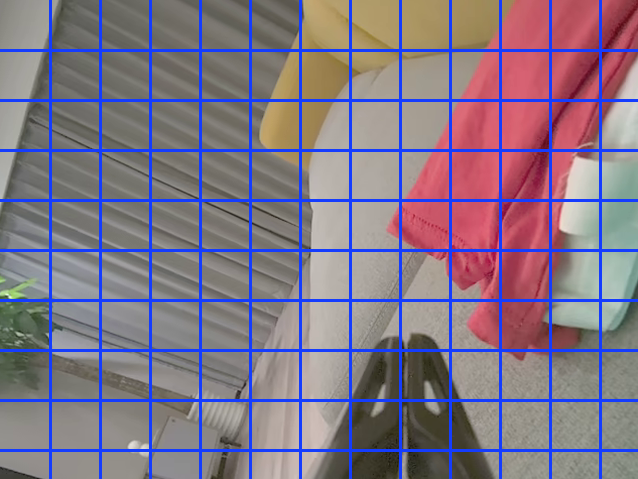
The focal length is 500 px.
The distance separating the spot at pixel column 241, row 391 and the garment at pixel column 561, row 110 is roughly 4.26 meters.
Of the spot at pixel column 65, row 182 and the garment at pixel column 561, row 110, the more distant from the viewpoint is the spot at pixel column 65, row 182.
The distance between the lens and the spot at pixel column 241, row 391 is 4.16 meters.
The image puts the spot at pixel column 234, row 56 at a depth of 3.55 meters.
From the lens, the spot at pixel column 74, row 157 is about 3.73 meters away.
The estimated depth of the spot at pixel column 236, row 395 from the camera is 4.17 meters.
